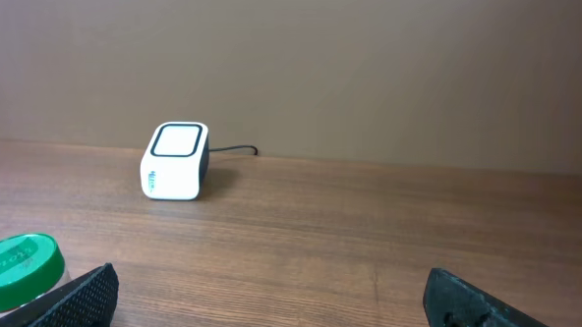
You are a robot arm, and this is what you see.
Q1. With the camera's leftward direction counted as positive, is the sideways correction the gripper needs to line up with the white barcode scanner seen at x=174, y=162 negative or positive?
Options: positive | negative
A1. positive

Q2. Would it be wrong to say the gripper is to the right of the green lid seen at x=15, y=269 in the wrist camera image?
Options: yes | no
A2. no

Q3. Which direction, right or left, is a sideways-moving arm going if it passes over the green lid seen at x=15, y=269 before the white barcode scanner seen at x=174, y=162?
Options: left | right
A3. right

